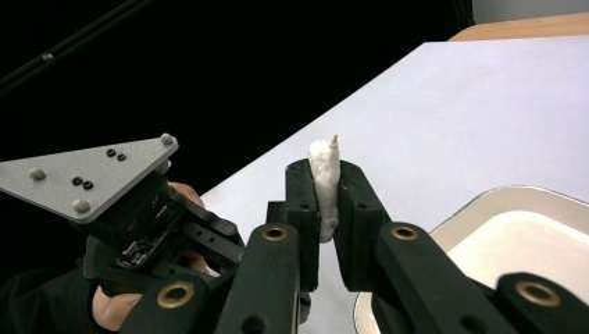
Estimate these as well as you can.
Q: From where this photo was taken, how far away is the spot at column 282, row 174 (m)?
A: It's about 0.420 meters away.
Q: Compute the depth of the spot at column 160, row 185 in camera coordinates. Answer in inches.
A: About 7.2 inches.
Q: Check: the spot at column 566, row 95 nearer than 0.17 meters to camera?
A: No
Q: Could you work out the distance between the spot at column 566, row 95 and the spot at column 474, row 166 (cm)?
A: Just about 11.1 centimeters.
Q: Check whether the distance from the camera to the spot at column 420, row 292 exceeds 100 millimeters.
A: No
